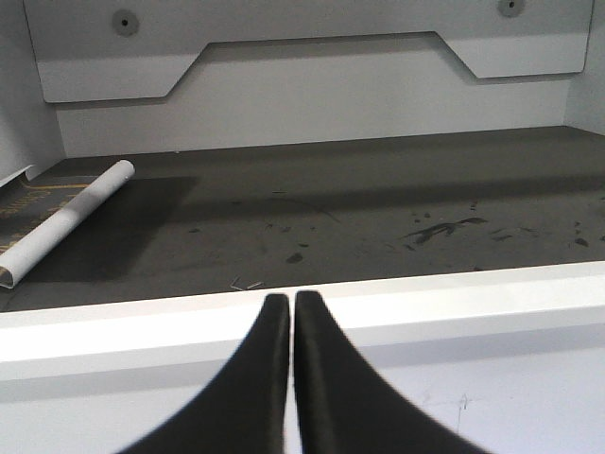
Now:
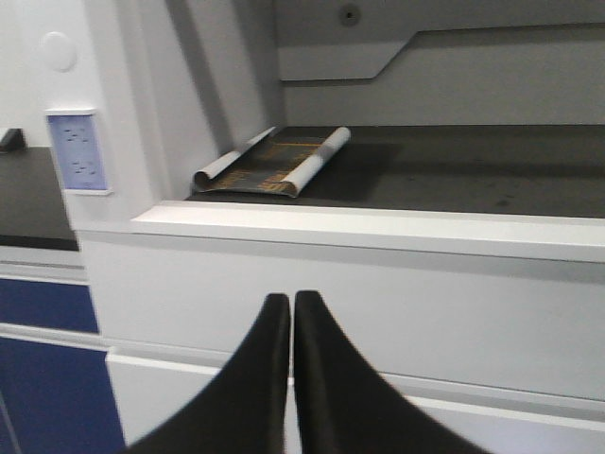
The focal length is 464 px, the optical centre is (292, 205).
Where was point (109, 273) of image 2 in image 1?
out of view
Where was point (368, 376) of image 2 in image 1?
on the gripper
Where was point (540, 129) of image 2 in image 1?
[346, 146]
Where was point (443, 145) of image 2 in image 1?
[245, 174]
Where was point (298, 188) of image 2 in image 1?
[16, 273]
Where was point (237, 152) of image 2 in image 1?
out of view
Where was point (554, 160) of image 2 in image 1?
[356, 187]
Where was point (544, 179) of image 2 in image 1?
[344, 215]
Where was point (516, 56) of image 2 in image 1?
[315, 70]
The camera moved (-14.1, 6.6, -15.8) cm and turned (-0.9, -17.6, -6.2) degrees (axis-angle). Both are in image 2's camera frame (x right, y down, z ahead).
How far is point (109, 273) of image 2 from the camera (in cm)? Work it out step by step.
Match in image 1: out of view, so can't triangulate
Depth by eye ≈ 69.1 cm
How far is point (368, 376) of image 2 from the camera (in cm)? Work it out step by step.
Match in image 1: it moves with the camera, so can't triangulate
Depth by eye ≈ 7.8 cm
